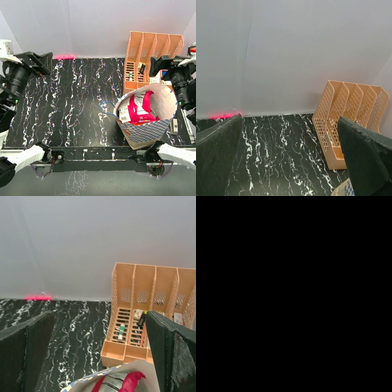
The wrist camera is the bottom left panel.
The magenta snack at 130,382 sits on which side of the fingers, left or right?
Right for the magenta snack at 130,382.
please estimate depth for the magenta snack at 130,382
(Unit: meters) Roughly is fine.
Its depth is about 0.41 meters.
